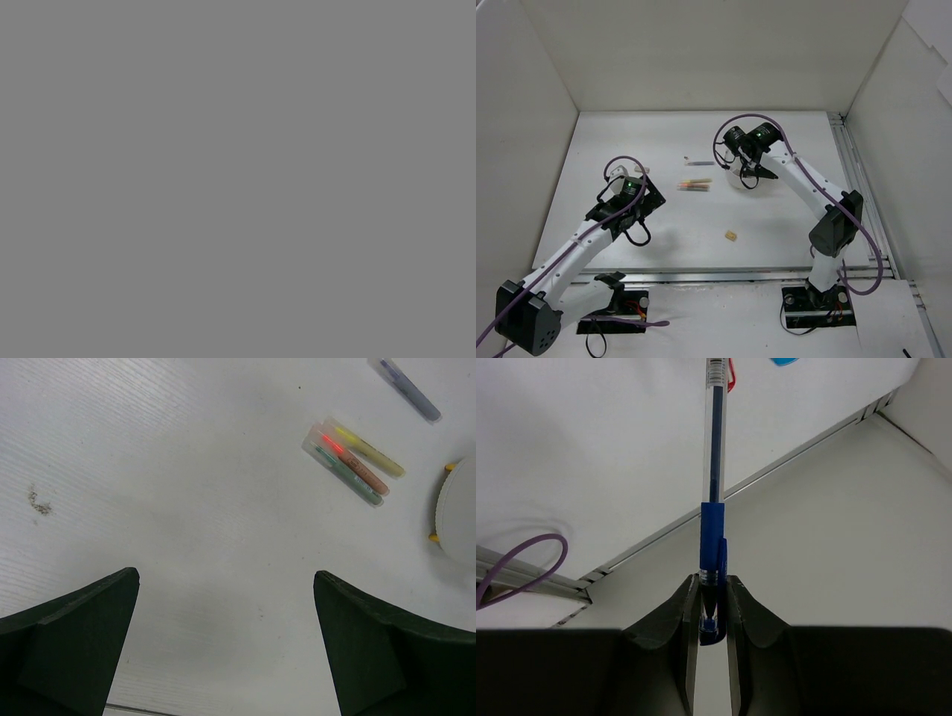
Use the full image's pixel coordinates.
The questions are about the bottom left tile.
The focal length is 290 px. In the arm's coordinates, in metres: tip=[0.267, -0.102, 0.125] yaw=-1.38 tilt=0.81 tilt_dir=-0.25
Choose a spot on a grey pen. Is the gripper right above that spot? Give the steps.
Grey pen: at (408, 388)
Where the gripper would land: (176, 540)
Gap right in the picture ~ 0.248 m
Gap up in the picture ~ 0.151 m
Picture right, in the arm's axes = (cos(yaw), sin(yaw)) = (cos(-1.38), sin(-1.38)) = (0.190, -0.982)
Picture up, in the arm's axes = (-sin(yaw), cos(yaw)) = (0.982, 0.190)
Move = gap right * picture right + gap up * picture up = 0.248 * (0.190, -0.982) + 0.151 * (0.982, 0.190) = (0.195, -0.215) m
Goal = tip + move = (0.267, -0.102) + (0.195, -0.215) = (0.462, -0.317) m
Distance to move = sqrt(0.195**2 + (-0.215)**2) = 0.290 m
Lined up (within 0.02 m)? 0.290 >= 0.02, so no
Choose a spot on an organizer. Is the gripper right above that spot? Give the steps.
Organizer: at (457, 515)
Where the gripper would land: (176, 540)
Gap right in the picture ~ 0.302 m
Gap up in the picture ~ 0.017 m
Picture right, in the arm's axes = (cos(yaw), sin(yaw)) = (cos(-1.38), sin(-1.38)) = (0.190, -0.982)
Picture up, in the arm's axes = (-sin(yaw), cos(yaw)) = (0.982, 0.190)
Move = gap right * picture right + gap up * picture up = 0.302 * (0.190, -0.982) + 0.017 * (0.982, 0.190) = (0.074, -0.293) m
Goal = tip + move = (0.267, -0.102) + (0.074, -0.293) = (0.341, -0.395) m
Distance to move = sqrt(0.074**2 + (-0.293)**2) = 0.302 m
Lined up (within 0.02 m)? 0.302 >= 0.02, so no
